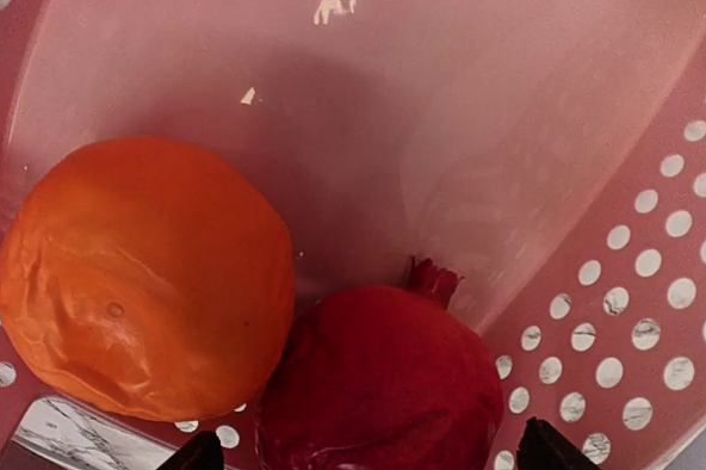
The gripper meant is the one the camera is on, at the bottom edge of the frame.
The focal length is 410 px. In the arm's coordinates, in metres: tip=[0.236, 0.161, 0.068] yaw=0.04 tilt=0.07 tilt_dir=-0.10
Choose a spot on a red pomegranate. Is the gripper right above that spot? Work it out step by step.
Red pomegranate: at (379, 410)
Where the gripper would land: (367, 454)
Offset right in the picture ≈ 0.003 m
Offset up in the picture ≈ 0.018 m
Picture right, in the arm's axes = (cos(yaw), sin(yaw)) = (cos(0.04), sin(0.04)) = (0.999, 0.040)
Picture up, in the arm's axes = (-sin(yaw), cos(yaw)) = (-0.040, 0.999)
Move = offset right × picture right + offset up × picture up = 0.003 × (0.999, 0.040) + 0.018 × (-0.040, 0.999) = (0.002, 0.018) m
Goal = tip + move = (0.236, 0.161) + (0.002, 0.018) = (0.238, 0.179) m
Distance to move = √(0.002² + 0.018²) = 0.018 m
Lined up (within 0.02 m)? 0.018 < 0.02, so yes
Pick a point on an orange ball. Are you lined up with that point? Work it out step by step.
Orange ball: at (141, 273)
Where the gripper would land: (367, 454)
Offset right in the picture ≈ -0.040 m
Offset up in the picture ≈ 0.055 m
Picture right, in the arm's axes = (cos(yaw), sin(yaw)) = (cos(0.04), sin(0.04)) = (0.999, 0.040)
Picture up, in the arm's axes = (-sin(yaw), cos(yaw)) = (-0.040, 0.999)
Move = offset right × picture right + offset up × picture up = -0.040 × (0.999, 0.040) + 0.055 × (-0.040, 0.999) = (-0.042, 0.053) m
Goal = tip + move = (0.236, 0.161) + (-0.042, 0.053) = (0.194, 0.214) m
Distance to move = √((-0.042)² + 0.053²) = 0.068 m
Lined up (within 0.02 m)? 0.068 ≥ 0.02, so no
